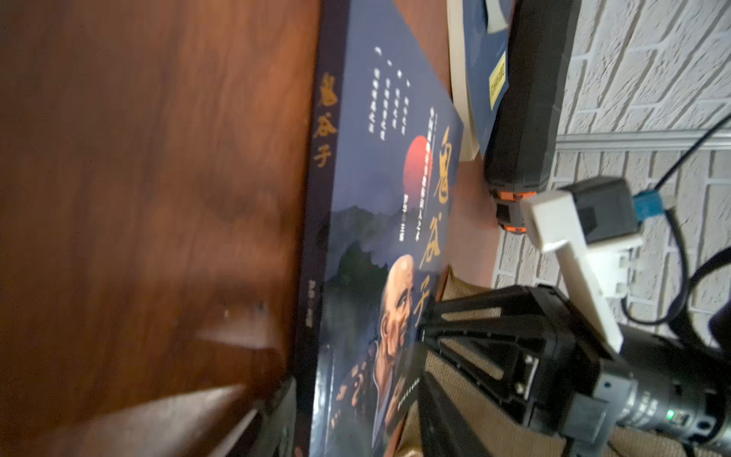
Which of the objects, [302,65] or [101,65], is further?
[302,65]

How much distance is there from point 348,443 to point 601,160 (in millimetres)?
877

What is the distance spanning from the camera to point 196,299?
0.226 ft

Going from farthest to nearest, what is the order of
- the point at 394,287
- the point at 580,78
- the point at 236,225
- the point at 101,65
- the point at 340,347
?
the point at 580,78, the point at 394,287, the point at 340,347, the point at 236,225, the point at 101,65

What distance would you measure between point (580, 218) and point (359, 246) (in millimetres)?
136

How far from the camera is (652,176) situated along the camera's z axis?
615mm

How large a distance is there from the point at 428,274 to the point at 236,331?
15.2 centimetres

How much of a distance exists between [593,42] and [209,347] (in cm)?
67.5

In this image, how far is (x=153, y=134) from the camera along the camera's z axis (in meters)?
0.05

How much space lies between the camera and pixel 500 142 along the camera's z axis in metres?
0.35

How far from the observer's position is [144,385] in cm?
6.2

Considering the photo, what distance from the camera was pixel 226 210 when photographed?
7.0 centimetres

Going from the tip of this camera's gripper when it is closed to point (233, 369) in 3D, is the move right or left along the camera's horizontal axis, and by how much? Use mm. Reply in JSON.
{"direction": "left", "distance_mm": 41}

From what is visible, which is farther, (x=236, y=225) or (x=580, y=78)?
(x=580, y=78)

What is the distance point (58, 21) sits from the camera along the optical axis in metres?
0.04

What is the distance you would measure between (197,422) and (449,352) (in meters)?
0.19

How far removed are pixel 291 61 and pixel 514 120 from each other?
365mm

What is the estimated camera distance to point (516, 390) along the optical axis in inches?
6.84

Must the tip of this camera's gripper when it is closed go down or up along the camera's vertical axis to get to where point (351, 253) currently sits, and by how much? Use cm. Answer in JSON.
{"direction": "up", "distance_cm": 4.3}

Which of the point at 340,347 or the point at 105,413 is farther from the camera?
the point at 340,347

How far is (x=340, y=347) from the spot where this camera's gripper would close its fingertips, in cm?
1.9

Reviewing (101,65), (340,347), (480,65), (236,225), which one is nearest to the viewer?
(101,65)

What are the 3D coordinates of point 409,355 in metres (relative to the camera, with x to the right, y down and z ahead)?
(0.038, 0.089, 0.199)

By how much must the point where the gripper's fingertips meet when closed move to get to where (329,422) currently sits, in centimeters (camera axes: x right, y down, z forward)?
(-1.4, 2.8, 1.8)

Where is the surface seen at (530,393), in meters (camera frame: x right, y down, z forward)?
(0.111, 0.098, 0.167)

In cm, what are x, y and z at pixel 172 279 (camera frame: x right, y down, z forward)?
(-4.6, 1.1, 6.3)

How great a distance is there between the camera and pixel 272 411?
0.07m
